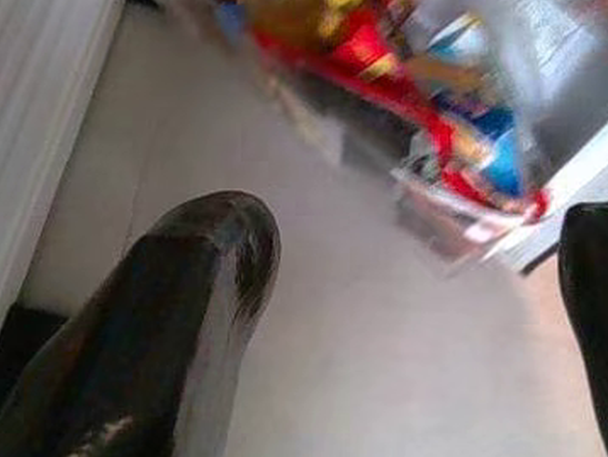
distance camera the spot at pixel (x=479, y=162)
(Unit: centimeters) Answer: 56.2 centimeters.
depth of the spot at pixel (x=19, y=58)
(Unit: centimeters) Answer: 74.4 centimeters.
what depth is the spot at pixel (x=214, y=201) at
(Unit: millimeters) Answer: 94 millimeters.
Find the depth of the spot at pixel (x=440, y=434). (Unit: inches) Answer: 29.9 inches.
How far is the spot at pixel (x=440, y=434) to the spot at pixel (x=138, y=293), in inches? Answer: 29.2 inches.
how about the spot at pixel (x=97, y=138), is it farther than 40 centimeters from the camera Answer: Yep.
